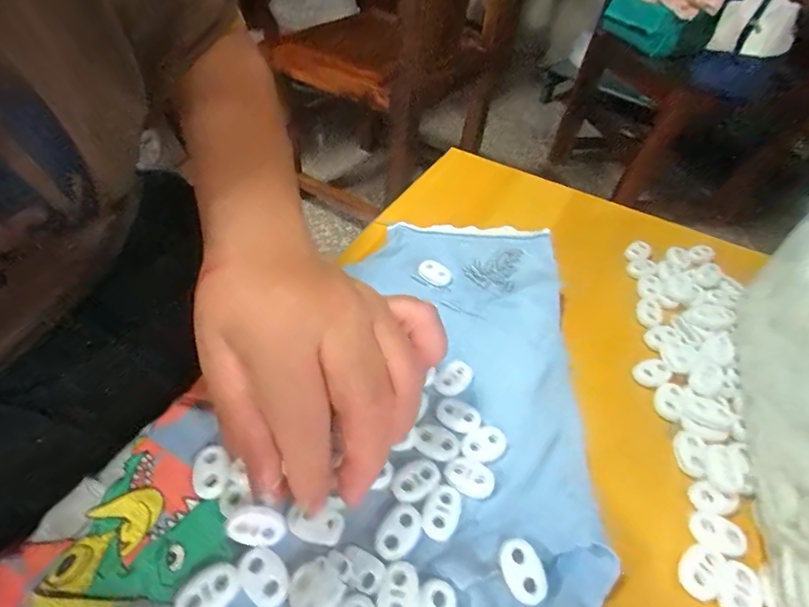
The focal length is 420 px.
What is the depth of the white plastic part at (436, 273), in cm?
27.4
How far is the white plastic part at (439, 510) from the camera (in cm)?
17.6
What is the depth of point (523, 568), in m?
0.164
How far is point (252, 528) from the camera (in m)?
0.163
